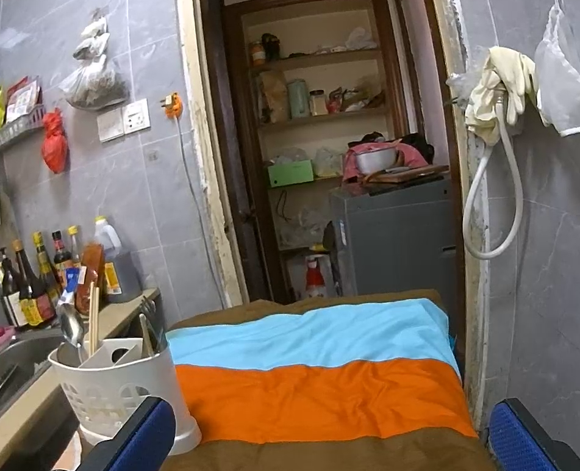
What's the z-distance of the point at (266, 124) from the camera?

2.20 m

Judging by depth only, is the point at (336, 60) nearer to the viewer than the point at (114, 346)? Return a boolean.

false

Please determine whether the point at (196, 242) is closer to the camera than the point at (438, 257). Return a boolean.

true

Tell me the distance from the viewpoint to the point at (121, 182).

1.02 m

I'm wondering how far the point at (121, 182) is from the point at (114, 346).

0.71 m

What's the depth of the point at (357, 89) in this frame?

2.18 m

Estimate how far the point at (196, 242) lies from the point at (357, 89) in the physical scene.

1.62 m

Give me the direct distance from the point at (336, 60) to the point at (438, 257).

1.45 m

